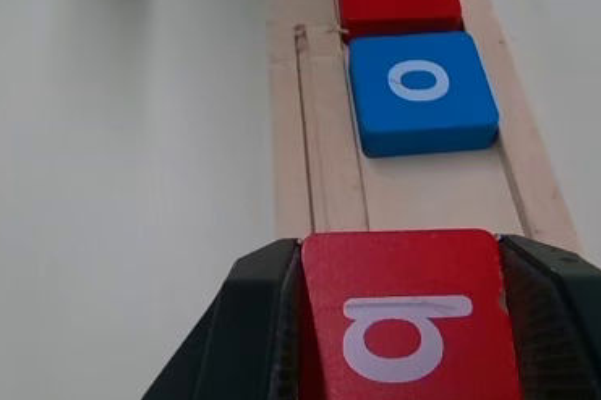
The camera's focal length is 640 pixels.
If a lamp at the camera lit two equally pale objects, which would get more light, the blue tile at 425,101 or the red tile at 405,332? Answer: the red tile
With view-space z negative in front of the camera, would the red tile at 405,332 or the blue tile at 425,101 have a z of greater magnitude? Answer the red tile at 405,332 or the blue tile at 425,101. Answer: the blue tile
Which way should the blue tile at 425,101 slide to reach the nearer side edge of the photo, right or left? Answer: right
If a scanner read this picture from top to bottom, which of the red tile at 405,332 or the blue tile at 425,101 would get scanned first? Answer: the blue tile
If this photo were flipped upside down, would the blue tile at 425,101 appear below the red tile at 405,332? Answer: yes
